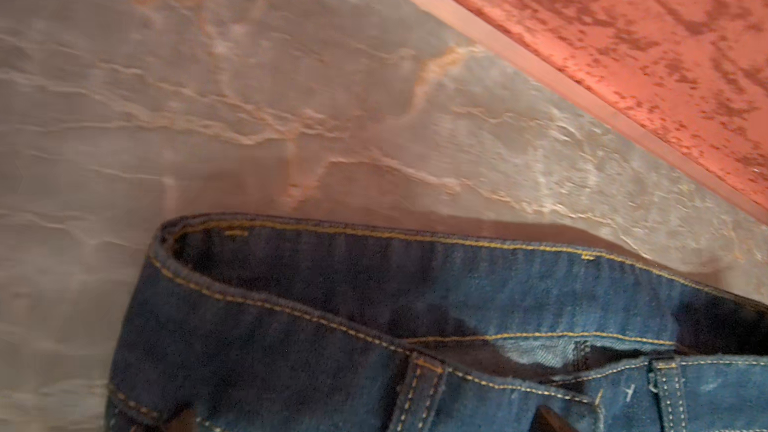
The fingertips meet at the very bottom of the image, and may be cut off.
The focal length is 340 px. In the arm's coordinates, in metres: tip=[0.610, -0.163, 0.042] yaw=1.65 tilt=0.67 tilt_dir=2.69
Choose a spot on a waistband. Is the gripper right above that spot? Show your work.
Waistband: pixel (285, 319)
Where the gripper would land: (351, 419)
Offset right in the picture ≈ -0.020 m
Offset up in the picture ≈ 0.029 m
Picture right, in the arm's axes = (cos(yaw), sin(yaw)) = (cos(1.65), sin(1.65)) = (-0.079, 0.997)
Picture up, in the arm's axes = (-sin(yaw), cos(yaw)) = (-0.997, -0.079)
Move = offset right * picture right + offset up * picture up = -0.020 * (-0.079, 0.997) + 0.029 * (-0.997, -0.079) = (-0.027, -0.022) m
New position = tip + move = (0.610, -0.163) + (-0.027, -0.022) = (0.583, -0.185) m
Length of the move = sqrt((-0.027)^2 + (-0.022)^2) = 0.035 m
Lined up (within 0.02 m)? 0.035 >= 0.02, so no
